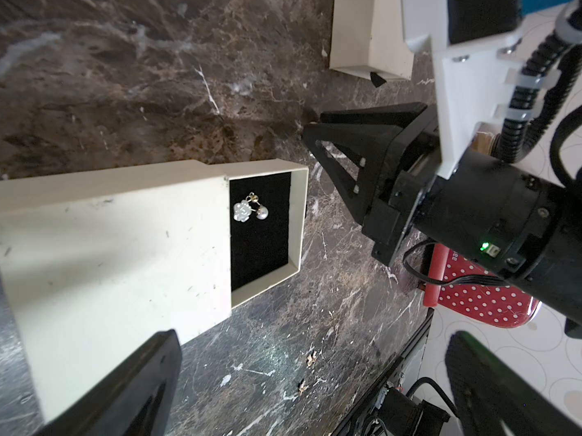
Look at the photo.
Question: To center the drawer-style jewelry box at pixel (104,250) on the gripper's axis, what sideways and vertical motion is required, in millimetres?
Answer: 75 to the left / 24 up

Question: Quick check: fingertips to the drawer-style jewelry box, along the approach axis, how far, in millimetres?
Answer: 18

